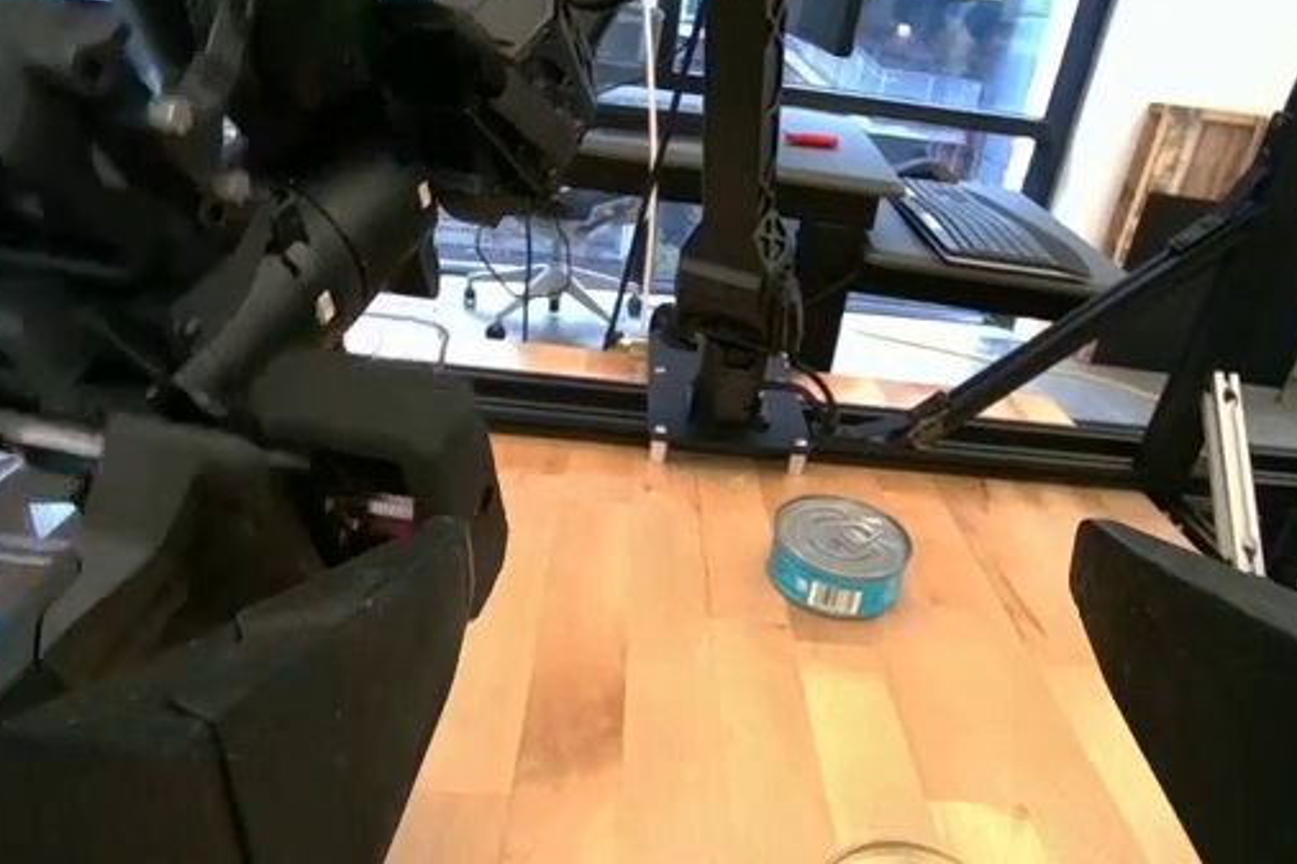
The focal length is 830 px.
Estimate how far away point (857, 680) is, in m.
0.45
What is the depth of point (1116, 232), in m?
3.64
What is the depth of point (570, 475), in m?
0.61
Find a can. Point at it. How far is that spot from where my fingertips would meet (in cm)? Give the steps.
Where the fingertips would meet: at (763, 555), depth ≈ 11.0 cm
Can: at (842, 547), depth ≈ 51.3 cm
Ahead = object depth - fingertip depth = 51.3 - 11.0 = 40.3 cm
Right of the fingertips ≈ 8.6 cm
Down from the fingertips ≈ 6.6 cm
Total distance = sqrt(ahead^2 + right^2 + down^2) = sqrt(40.3^2 + 8.6^2 + 6.6^2) = 41.7 cm
